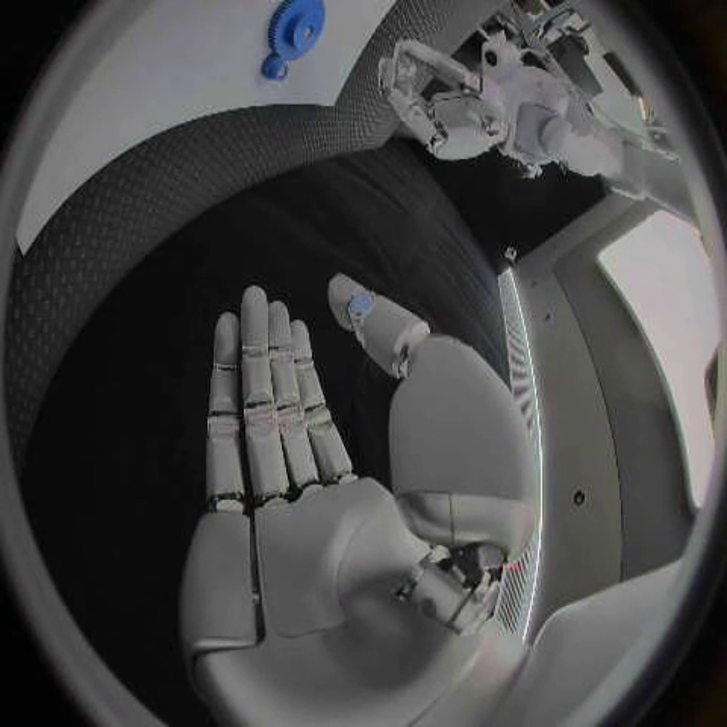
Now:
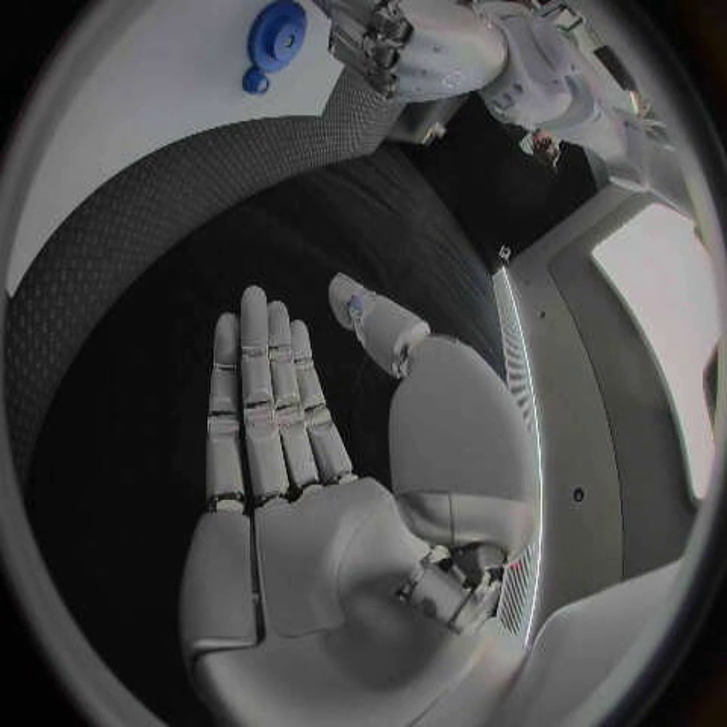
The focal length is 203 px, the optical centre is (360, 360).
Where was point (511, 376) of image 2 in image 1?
[514, 376]
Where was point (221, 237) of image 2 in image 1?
[228, 223]
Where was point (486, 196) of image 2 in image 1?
[493, 195]
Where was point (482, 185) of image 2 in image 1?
[489, 184]
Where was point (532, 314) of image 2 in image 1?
[537, 315]
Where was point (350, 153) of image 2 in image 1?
[358, 147]
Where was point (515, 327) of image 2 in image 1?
[520, 329]
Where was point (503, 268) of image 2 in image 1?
[509, 269]
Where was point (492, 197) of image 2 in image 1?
[500, 197]
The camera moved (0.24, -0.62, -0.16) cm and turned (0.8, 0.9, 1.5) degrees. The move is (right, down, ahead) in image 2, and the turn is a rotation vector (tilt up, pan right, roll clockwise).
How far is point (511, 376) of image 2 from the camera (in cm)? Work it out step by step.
In image 1: (514, 376)
Lens distortion: too large to triangulate
Depth by eye ~ 165.2 cm
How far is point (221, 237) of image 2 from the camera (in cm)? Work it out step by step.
In image 1: (228, 223)
Lens distortion: too large to triangulate
Depth by eye ~ 19.7 cm
